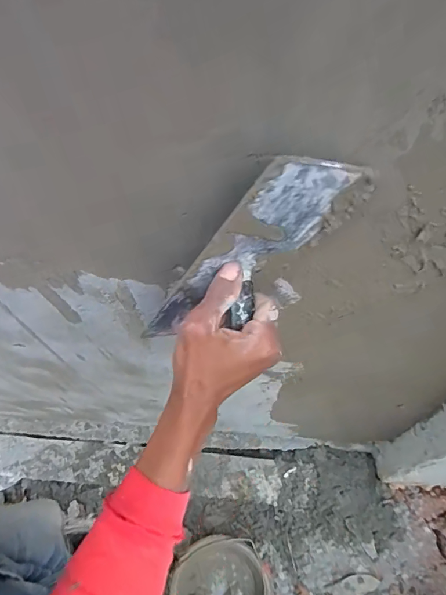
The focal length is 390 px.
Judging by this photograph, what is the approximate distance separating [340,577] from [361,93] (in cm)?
126.3

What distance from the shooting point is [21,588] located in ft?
1.638

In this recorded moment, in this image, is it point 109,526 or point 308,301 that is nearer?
point 109,526

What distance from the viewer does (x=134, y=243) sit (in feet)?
1.300

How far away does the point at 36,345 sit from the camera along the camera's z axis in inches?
25.56

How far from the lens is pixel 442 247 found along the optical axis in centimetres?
35.5

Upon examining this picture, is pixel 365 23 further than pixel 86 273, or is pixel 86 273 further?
pixel 86 273

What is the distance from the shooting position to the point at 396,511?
114.0 cm

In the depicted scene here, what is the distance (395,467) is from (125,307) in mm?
804

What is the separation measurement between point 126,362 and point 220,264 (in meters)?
0.392

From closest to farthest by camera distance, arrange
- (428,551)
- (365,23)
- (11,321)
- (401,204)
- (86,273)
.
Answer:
(365,23) → (401,204) → (86,273) → (11,321) → (428,551)

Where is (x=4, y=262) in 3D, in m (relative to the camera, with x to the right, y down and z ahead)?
(-0.247, -0.039, 0.431)

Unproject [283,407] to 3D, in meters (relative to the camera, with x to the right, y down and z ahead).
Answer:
(0.127, 0.238, 0.852)

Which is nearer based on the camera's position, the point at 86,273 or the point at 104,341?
the point at 86,273

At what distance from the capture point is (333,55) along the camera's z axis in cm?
22.8

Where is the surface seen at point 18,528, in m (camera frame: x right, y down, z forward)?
(-0.359, 0.403, 0.668)

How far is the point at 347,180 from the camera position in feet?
0.929

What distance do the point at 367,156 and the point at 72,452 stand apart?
1319 mm

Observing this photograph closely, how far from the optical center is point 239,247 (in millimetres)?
333

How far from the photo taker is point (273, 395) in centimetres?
77.4

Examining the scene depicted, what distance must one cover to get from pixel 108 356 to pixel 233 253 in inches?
15.91

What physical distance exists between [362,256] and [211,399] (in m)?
0.192

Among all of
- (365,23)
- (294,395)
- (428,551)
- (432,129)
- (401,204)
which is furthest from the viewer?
(428,551)
